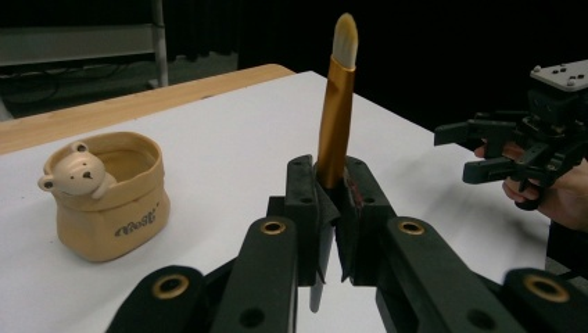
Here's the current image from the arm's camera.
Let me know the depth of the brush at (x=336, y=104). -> Roughly 89 millimeters from the viewpoint.
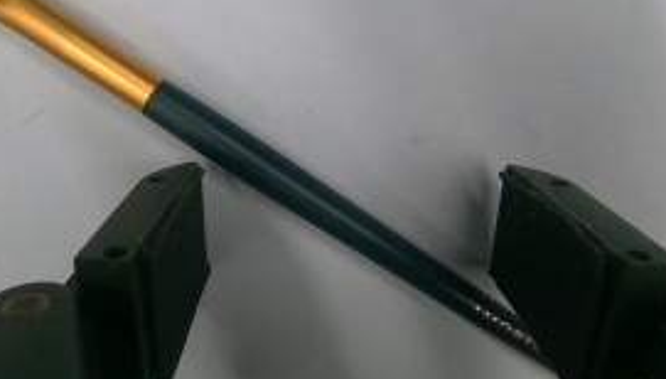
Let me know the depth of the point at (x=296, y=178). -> Roughly 99 millimeters from the viewpoint.
